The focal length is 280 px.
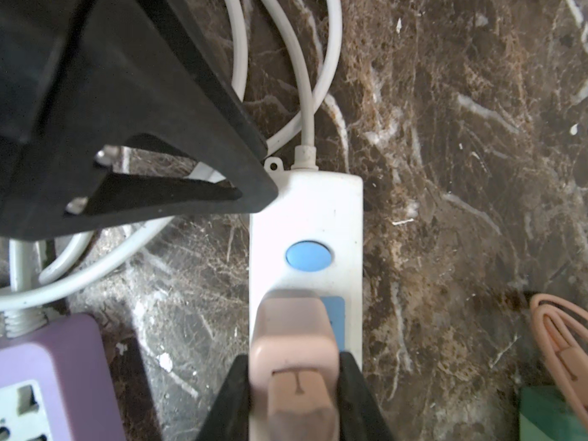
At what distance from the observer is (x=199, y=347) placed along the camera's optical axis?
0.153 m

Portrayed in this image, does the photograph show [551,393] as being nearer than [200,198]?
No

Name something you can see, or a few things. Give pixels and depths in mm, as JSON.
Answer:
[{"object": "white power strip", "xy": [329, 211], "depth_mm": 125}, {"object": "pink plug", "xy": [293, 338], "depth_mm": 80}]

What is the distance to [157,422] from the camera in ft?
0.500

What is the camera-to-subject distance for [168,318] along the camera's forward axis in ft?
0.495

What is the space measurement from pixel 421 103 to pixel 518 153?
0.215 feet

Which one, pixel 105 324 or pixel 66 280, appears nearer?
pixel 66 280

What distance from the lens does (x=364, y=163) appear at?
0.157m

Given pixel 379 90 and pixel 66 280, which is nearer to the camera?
pixel 66 280

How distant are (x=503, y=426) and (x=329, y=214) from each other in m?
0.162

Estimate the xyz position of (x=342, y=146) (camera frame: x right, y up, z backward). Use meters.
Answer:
(0.027, 0.039, -0.156)

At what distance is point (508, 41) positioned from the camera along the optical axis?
0.162 metres

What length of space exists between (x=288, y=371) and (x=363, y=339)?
95mm

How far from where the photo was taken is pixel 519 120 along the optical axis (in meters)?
0.164

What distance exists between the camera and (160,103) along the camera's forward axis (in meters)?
0.057

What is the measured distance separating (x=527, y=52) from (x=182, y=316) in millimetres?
241

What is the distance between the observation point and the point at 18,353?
0.116 meters

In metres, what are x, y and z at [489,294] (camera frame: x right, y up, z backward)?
(0.113, -0.040, -0.166)
